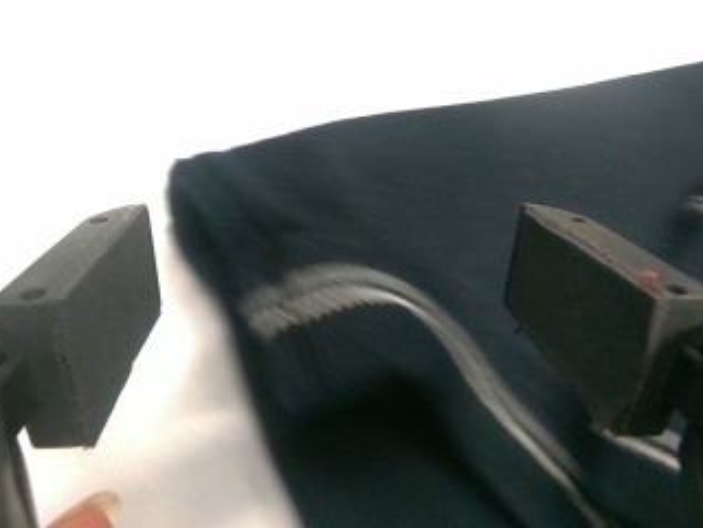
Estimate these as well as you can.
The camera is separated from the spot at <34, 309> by 6.6cm.
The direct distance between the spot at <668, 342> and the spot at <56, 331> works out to 9.5cm.
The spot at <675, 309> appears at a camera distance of 7.8cm.
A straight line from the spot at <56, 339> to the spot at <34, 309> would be 0.6cm long.
